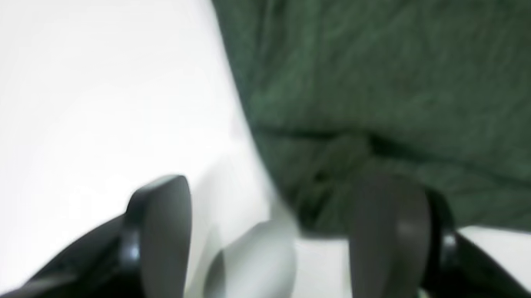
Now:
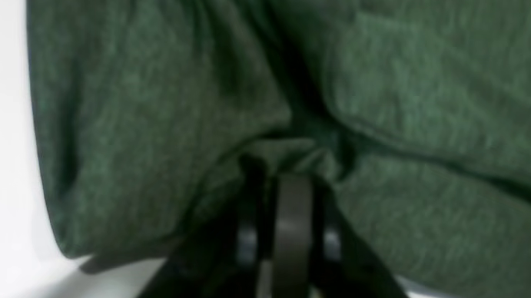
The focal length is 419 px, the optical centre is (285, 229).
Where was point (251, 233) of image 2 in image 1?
moved
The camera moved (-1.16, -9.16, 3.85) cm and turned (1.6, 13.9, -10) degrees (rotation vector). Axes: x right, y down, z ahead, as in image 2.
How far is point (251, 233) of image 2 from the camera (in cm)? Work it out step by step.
Match in image 1: it moved, so can't triangulate
Depth by eye ≈ 9.4 cm
